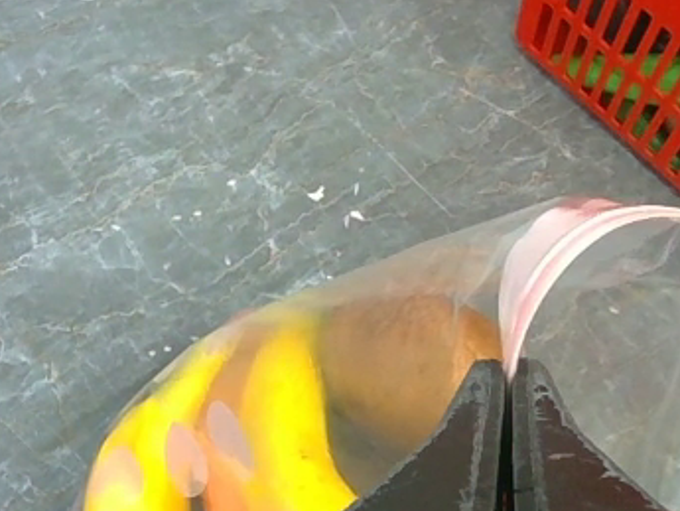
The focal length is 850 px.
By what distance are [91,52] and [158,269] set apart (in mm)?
141

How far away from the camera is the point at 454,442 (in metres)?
0.106

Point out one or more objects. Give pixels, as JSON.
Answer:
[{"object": "banana", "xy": [292, 427]}, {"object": "kiwi", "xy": [391, 362]}, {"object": "bag", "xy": [679, 389]}]

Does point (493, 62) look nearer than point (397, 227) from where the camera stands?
No

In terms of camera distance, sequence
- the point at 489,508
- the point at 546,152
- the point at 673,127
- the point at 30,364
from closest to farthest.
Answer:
the point at 489,508
the point at 30,364
the point at 673,127
the point at 546,152

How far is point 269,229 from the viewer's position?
0.482 metres

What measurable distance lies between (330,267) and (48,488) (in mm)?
170

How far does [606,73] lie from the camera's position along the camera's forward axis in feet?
1.628

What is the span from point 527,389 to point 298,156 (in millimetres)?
389

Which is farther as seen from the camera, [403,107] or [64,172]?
[403,107]

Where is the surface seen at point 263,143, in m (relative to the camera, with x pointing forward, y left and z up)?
(0.506, 0.041, 0.064)

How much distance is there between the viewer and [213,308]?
0.458 meters

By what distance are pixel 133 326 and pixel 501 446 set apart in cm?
36.2

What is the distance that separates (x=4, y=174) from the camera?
481 millimetres

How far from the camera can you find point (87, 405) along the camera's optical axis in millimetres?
432

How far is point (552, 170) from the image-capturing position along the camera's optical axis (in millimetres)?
521

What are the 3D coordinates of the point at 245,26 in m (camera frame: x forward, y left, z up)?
(0.541, 0.054, 0.138)

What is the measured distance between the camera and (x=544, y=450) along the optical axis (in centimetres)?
10.0
